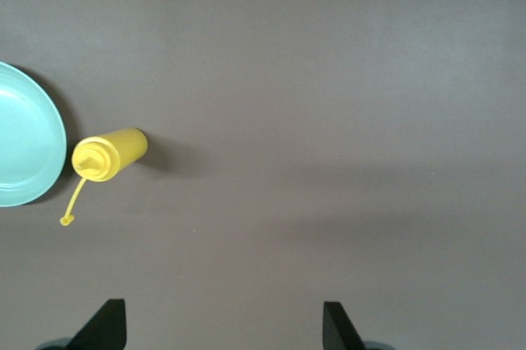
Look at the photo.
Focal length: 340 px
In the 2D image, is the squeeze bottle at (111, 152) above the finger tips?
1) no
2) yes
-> 2) yes
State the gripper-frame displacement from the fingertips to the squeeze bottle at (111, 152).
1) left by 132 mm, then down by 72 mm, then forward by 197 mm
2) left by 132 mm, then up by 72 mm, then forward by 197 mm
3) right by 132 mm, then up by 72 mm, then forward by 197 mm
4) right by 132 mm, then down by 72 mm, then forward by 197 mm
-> 2) left by 132 mm, then up by 72 mm, then forward by 197 mm
